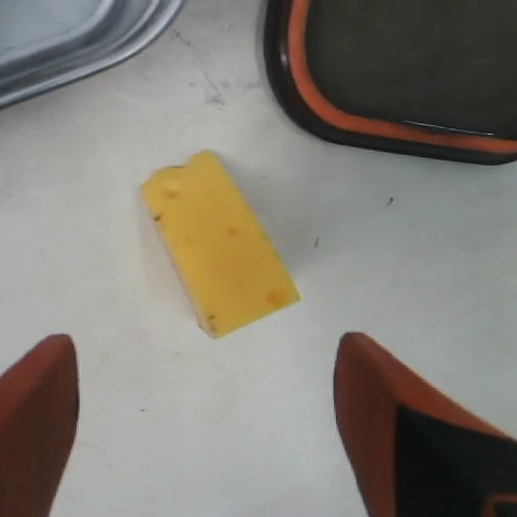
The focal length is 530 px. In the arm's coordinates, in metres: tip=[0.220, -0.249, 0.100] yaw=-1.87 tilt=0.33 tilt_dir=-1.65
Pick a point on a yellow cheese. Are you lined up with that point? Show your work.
Yellow cheese: pixel (237, 280)
Where the gripper would land: (124, 244)
Gap right in the image ≈ 0.031 m
Gap up in the image ≈ -0.003 m
Image right, in the arm's axes = (cos(yaw), sin(yaw)) = (cos(-1.87), sin(-1.87)) = (-0.295, -0.956)
Image up, in the arm's axes = (-sin(yaw), cos(yaw)) = (0.956, -0.295)
Move = gap right × image right + gap up × image up = 0.031 × (-0.295, -0.956) + (-0.003) × (0.956, -0.295) = (-0.012, -0.029) m
Target = tip + move = (0.220, -0.249) + (-0.012, -0.029) = (0.208, -0.278) m
Length of the move = √((-0.012)² + (-0.029)²) = 0.031 m
Lined up (within 0.02 m)? 0.031 ≥ 0.02, so no
